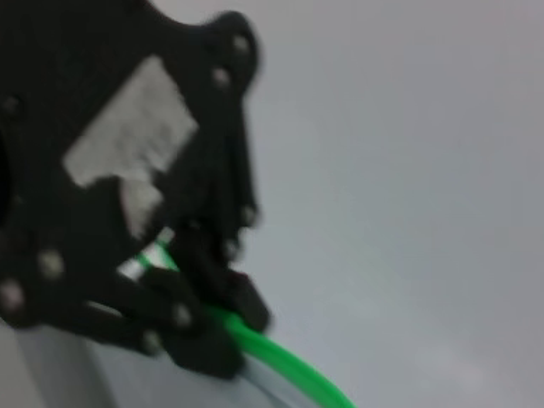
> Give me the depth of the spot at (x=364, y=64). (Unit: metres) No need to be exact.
0.47 m
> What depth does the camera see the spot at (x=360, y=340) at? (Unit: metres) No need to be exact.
0.45 m
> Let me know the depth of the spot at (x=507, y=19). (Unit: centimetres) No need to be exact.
44 cm
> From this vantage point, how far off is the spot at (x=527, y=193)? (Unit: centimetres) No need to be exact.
42 cm
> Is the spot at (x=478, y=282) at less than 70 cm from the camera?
yes
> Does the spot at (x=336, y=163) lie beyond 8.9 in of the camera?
yes
